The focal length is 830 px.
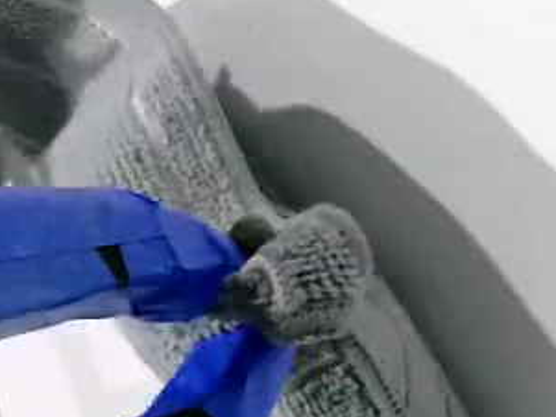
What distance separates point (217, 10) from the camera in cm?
26.7

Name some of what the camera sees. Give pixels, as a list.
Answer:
- towel (146,124)

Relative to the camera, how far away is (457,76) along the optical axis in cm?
20.0

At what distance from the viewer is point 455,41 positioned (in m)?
0.199

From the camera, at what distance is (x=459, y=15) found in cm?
19.6

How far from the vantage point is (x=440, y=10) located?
200 mm
